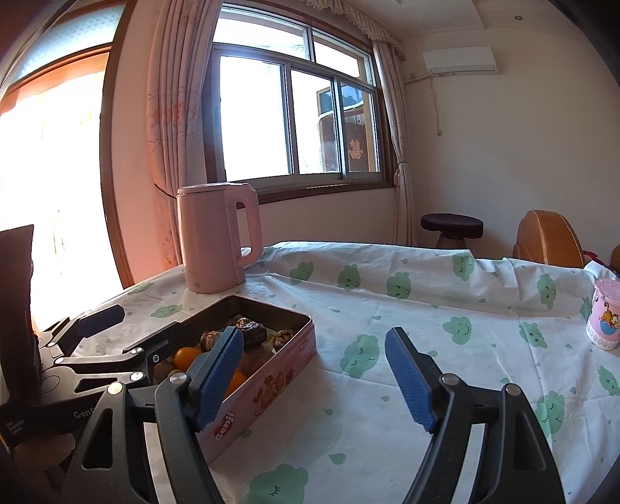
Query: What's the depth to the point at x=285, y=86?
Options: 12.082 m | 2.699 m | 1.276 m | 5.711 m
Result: 1.276 m
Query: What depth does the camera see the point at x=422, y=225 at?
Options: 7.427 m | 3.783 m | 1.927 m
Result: 1.927 m
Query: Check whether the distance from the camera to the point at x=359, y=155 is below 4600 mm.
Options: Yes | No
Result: Yes
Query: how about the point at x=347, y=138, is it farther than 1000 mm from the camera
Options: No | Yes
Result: Yes
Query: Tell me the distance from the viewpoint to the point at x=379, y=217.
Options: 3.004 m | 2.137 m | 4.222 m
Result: 2.137 m
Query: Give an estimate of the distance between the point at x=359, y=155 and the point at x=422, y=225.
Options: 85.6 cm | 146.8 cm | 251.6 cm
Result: 85.6 cm
